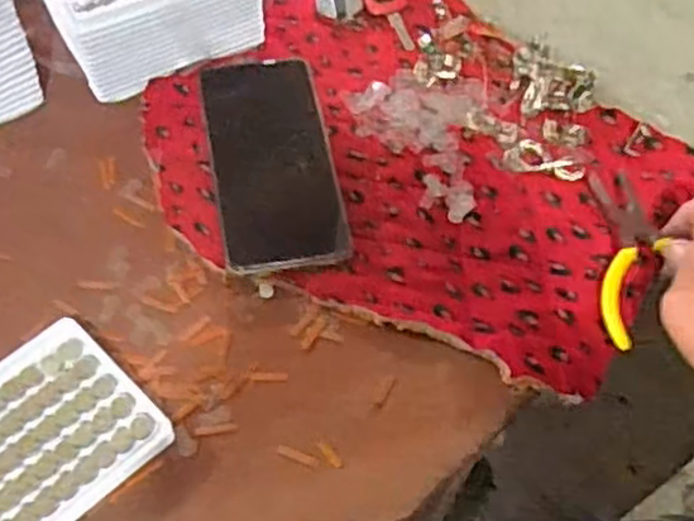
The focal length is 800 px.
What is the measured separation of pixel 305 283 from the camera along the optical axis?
0.472 meters

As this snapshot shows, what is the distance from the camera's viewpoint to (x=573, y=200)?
521mm

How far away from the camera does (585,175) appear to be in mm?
530

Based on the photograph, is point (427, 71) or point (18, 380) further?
point (427, 71)

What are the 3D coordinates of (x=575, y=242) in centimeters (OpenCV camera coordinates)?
(14.1, -1.1, 50.3)

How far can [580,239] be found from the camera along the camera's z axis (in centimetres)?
50.4

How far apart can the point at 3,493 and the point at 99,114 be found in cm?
27.2

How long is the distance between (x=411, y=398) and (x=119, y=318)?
0.174 meters

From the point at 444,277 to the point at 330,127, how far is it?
132 mm

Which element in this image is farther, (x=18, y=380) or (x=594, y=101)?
(x=594, y=101)

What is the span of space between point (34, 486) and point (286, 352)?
149 mm

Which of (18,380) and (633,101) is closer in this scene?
(18,380)

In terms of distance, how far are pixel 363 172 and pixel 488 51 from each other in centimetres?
15.5

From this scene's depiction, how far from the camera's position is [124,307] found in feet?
1.520

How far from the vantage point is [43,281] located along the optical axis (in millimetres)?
469

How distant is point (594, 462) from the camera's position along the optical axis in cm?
89.2

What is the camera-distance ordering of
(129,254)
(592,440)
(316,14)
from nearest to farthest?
(129,254) → (316,14) → (592,440)

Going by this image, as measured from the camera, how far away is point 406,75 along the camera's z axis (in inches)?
22.53

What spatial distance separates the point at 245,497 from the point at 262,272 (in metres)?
0.137

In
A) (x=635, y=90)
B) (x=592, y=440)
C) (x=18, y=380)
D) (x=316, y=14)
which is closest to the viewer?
(x=18, y=380)

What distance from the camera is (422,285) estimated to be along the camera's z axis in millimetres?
472

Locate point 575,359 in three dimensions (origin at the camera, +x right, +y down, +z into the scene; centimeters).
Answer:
(12.8, 5.6, 45.3)

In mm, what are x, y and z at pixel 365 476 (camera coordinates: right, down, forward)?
(9, 112, 413)
